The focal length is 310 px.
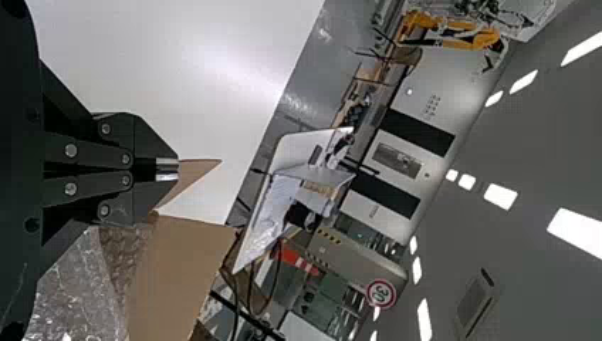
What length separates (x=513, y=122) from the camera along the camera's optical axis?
5.883 metres

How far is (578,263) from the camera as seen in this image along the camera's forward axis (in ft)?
8.133

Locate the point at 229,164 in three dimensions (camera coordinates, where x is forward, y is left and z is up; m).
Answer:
(0.551, 0.129, 0.009)

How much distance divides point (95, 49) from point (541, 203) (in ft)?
14.295

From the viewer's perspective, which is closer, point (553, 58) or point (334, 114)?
point (334, 114)

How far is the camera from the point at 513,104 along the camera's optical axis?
21.216ft

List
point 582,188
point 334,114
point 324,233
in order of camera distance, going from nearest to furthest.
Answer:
point 582,188 → point 334,114 → point 324,233

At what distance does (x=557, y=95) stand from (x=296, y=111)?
4.181m

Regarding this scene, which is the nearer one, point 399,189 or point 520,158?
point 520,158

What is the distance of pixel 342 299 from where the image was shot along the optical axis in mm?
10631

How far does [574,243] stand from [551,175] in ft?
4.330

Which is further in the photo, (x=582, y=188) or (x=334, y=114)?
(x=334, y=114)

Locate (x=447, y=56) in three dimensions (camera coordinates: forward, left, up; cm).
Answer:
(923.8, -443.6, 343.2)

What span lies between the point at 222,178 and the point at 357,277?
315.38 inches

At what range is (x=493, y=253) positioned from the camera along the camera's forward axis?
3997mm

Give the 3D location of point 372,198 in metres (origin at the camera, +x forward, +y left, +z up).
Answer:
(10.335, -2.397, -0.969)

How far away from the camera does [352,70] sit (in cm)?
417.4

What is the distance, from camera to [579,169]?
10.215 feet

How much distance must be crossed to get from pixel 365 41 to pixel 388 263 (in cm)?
594.3

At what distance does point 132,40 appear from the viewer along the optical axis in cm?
28.5

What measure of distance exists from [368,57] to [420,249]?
552.7 cm

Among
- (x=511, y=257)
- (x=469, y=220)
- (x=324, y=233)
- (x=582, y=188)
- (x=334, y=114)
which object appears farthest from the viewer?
(x=324, y=233)

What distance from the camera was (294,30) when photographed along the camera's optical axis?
53.0 cm
